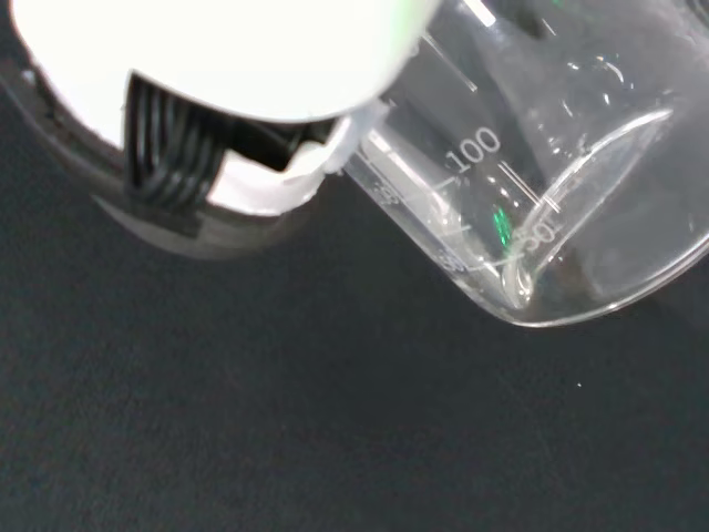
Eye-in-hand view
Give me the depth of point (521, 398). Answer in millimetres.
253 mm
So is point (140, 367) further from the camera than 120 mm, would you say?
Yes
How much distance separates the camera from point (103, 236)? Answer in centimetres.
24.1 cm
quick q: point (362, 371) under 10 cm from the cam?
No
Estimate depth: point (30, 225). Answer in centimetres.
23.8 cm
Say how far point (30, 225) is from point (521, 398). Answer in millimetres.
187 mm
